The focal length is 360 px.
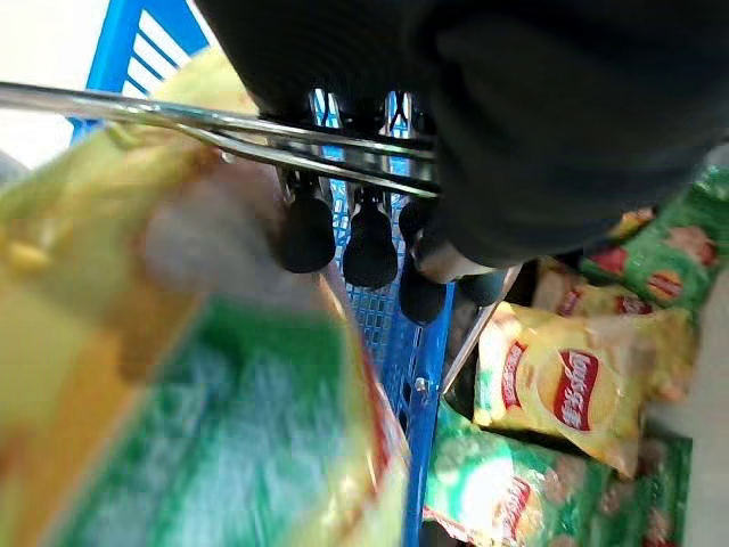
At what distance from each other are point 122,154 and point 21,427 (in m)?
0.079

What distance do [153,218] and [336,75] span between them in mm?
71

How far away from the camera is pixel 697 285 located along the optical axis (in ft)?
1.409

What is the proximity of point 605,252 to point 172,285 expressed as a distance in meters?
0.556

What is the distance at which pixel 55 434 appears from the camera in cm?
8.5

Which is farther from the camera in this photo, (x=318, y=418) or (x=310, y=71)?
(x=318, y=418)

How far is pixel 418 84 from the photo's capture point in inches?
2.80

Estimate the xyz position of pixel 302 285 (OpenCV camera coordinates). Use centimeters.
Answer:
(-2.4, -0.3, 12.4)

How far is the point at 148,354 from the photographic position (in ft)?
0.327

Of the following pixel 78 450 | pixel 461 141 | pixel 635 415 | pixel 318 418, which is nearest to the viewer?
pixel 461 141

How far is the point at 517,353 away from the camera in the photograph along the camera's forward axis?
1.482ft

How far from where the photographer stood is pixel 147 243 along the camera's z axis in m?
0.105

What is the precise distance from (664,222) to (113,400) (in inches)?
23.35

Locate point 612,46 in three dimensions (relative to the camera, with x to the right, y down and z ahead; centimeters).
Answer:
(2.8, -2.8, 4.1)

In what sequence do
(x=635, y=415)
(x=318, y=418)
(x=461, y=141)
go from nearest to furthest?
1. (x=461, y=141)
2. (x=318, y=418)
3. (x=635, y=415)

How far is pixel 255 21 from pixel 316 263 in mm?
66

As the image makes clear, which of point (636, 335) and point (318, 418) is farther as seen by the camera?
point (636, 335)

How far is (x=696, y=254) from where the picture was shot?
0.438 m

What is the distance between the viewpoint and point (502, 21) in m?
0.045

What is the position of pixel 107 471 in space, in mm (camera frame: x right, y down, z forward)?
(-65, 43, 87)

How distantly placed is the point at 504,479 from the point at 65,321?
470 mm

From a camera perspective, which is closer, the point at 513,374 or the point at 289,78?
the point at 289,78

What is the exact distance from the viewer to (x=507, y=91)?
5.1cm
